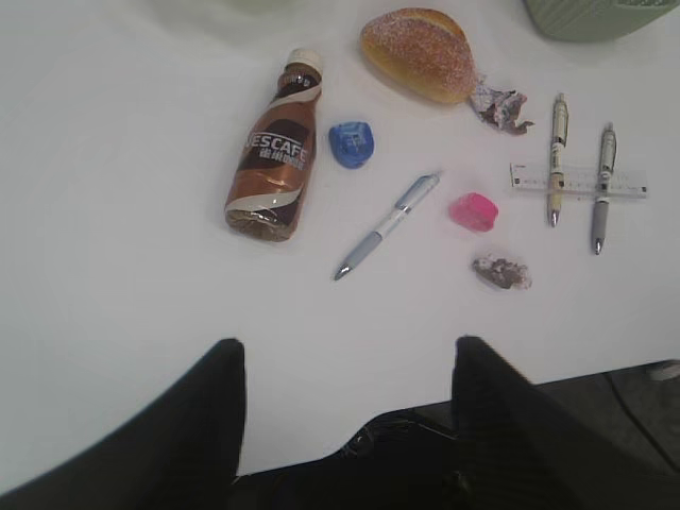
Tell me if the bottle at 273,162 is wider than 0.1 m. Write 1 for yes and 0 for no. 0
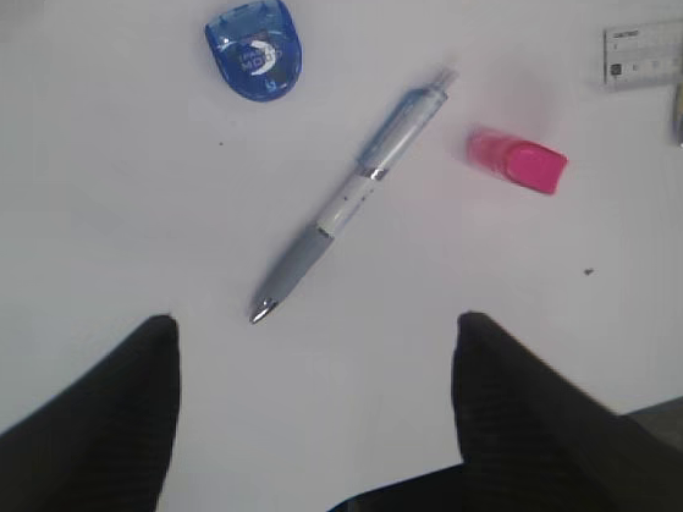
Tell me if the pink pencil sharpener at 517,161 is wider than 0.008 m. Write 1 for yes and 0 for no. 1
